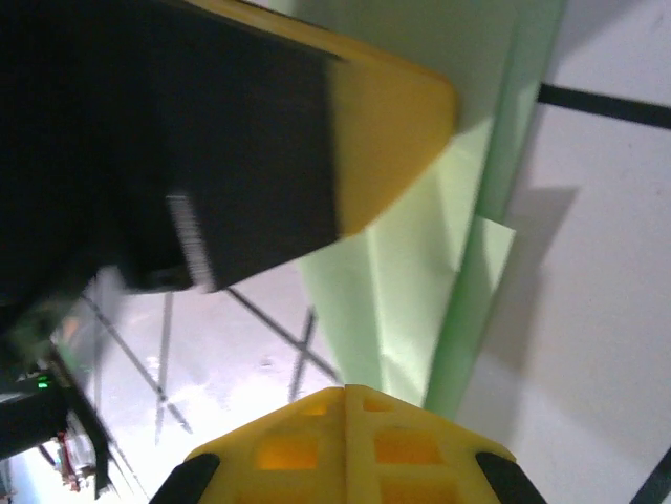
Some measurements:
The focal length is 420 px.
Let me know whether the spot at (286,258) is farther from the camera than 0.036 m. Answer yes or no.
Yes.
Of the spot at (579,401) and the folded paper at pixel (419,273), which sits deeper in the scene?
The folded paper at pixel (419,273).
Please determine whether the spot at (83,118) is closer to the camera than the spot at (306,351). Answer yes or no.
Yes.
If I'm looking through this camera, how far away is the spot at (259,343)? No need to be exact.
0.17 m.
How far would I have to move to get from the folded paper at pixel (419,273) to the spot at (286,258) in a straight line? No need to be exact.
0.04 m.
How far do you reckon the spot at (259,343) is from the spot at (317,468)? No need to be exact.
0.12 m.
